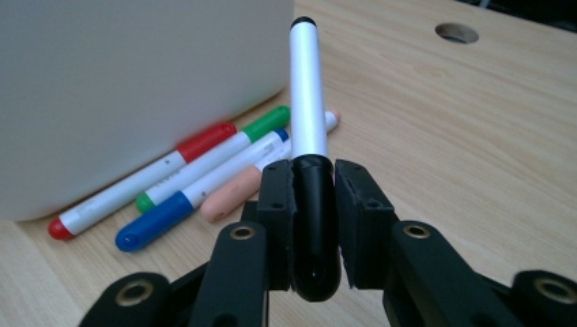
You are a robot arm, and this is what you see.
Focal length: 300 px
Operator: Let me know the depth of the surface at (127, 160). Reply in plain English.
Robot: The camera is 0.195 meters from the surface at (127, 160).
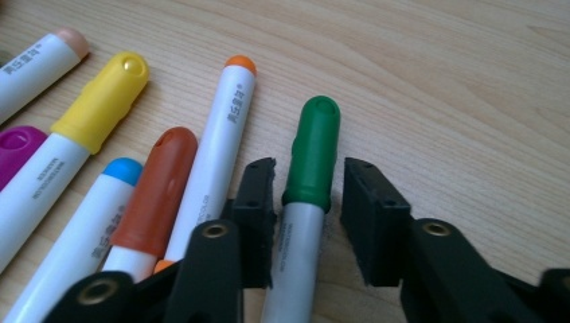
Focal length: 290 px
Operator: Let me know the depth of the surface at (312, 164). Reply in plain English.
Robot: The camera is 0.100 meters from the surface at (312, 164).
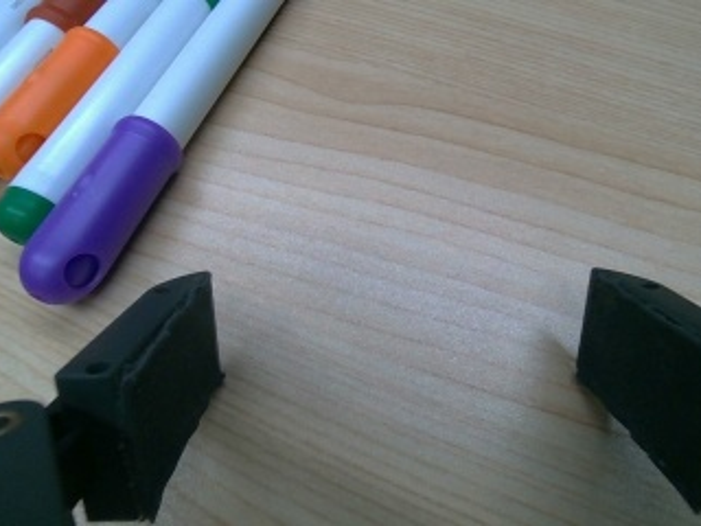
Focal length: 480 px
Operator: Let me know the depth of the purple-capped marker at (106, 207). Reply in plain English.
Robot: The camera is 0.103 meters from the purple-capped marker at (106, 207).
